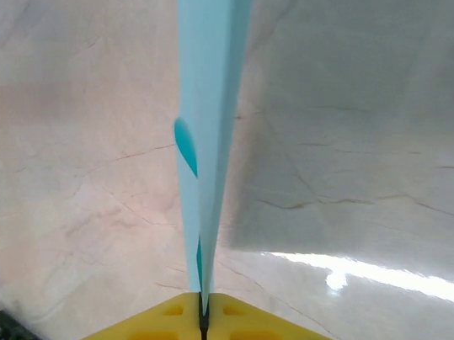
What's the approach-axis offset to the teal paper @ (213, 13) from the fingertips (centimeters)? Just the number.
11.7
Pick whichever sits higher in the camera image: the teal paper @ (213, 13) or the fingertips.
the teal paper @ (213, 13)
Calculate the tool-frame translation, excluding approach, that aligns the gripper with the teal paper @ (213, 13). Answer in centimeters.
right by 0.5, then up by 7.8
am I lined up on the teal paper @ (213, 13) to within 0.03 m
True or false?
false
